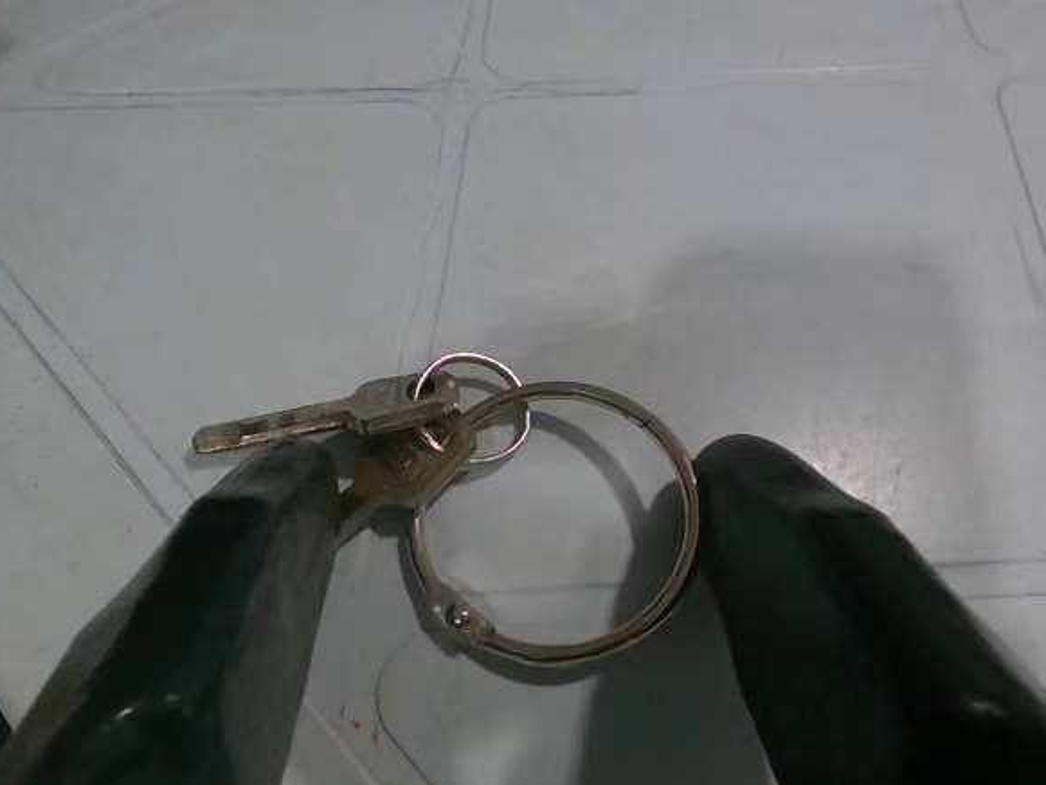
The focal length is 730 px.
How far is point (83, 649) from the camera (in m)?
0.062
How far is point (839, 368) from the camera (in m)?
0.120
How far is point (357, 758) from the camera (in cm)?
9.2
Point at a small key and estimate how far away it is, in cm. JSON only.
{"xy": [384, 406], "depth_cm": 10.8}
